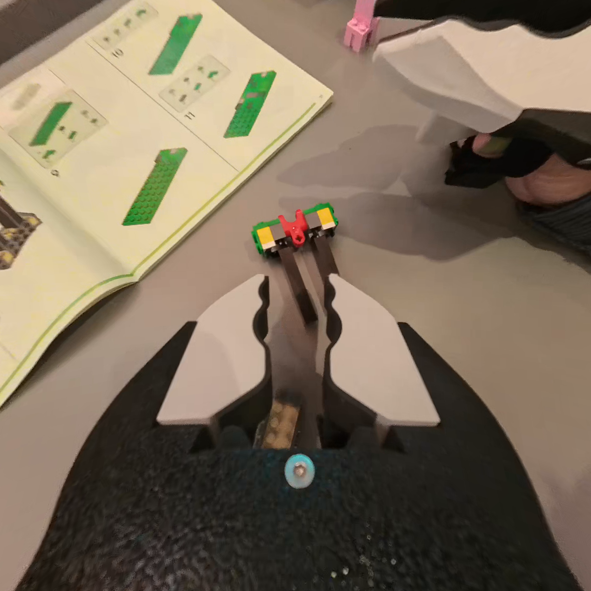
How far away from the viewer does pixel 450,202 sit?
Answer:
186 mm.
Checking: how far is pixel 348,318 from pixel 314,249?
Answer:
They're about 80 mm apart.
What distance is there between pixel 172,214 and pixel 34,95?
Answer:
It's about 140 mm.
